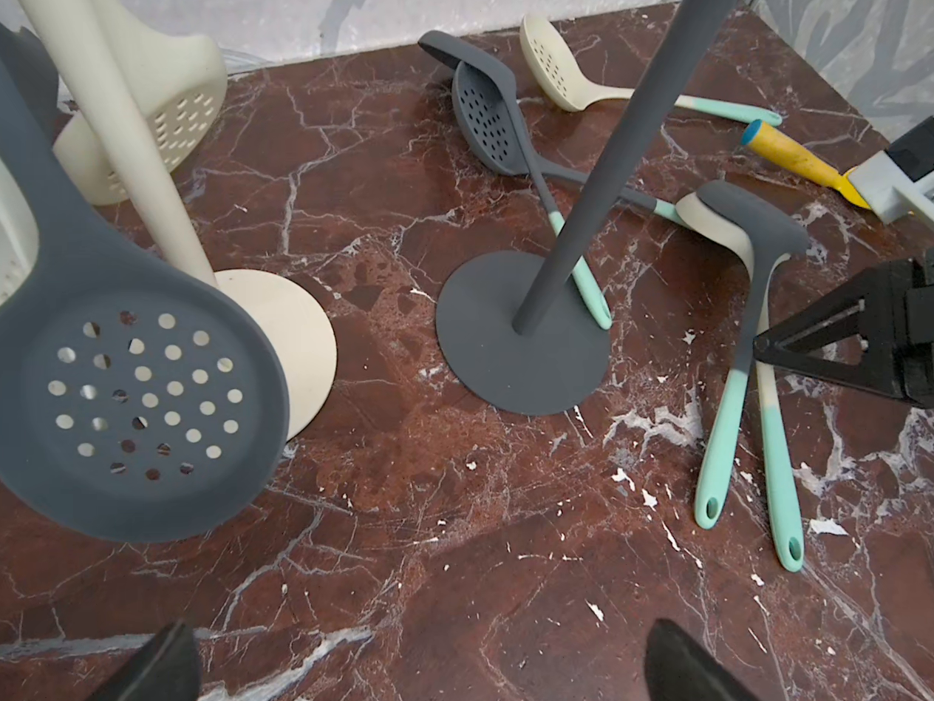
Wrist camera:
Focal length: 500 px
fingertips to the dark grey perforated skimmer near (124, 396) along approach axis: 9.7 centimetres
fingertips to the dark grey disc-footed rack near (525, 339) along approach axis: 29.2 centimetres
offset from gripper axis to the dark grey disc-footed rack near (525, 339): 7.8 centimetres to the right, then 6.9 centimetres down
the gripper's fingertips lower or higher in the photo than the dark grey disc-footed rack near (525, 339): lower
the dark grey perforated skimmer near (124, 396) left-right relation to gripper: left
